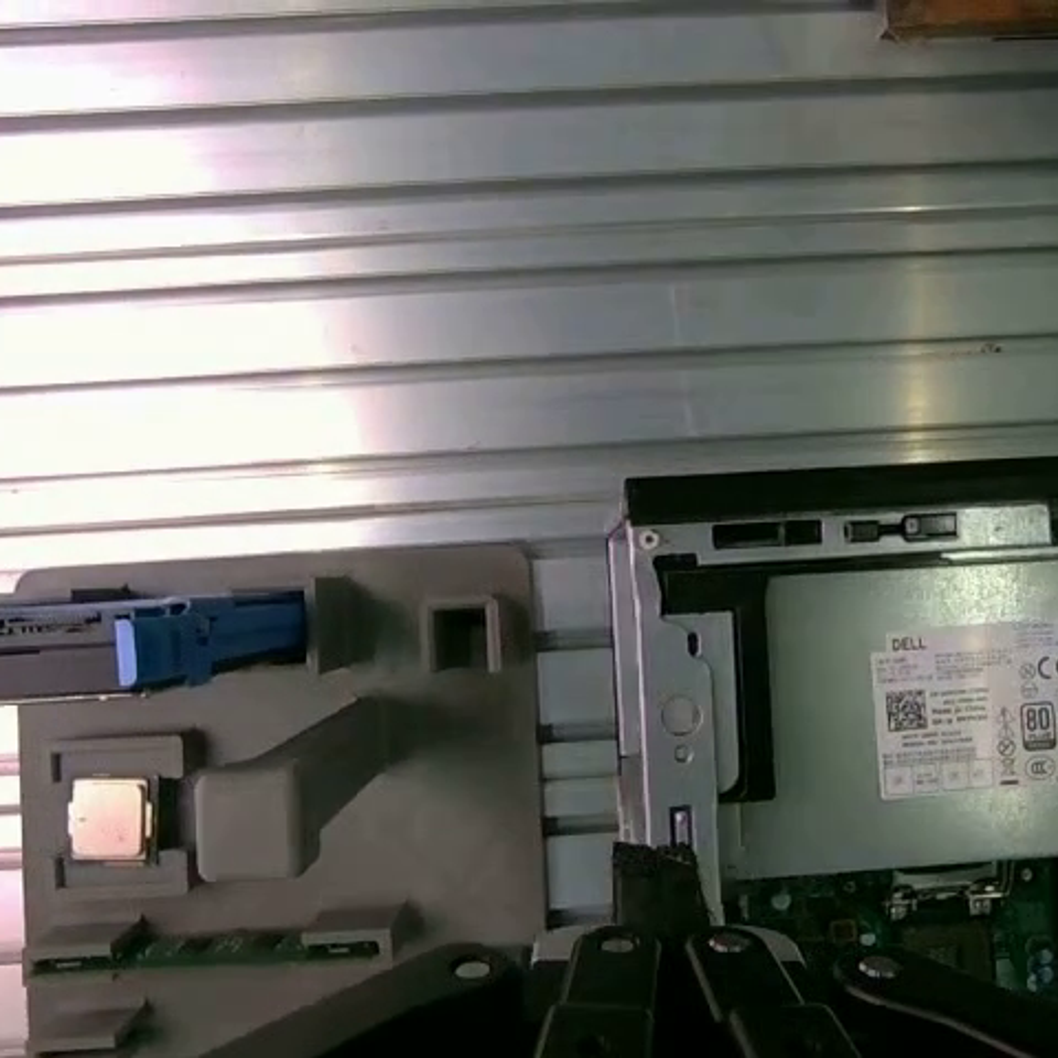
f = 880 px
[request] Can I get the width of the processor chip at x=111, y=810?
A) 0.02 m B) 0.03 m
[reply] B) 0.03 m
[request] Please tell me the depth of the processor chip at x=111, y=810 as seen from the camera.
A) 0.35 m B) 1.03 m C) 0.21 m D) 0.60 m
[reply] A) 0.35 m
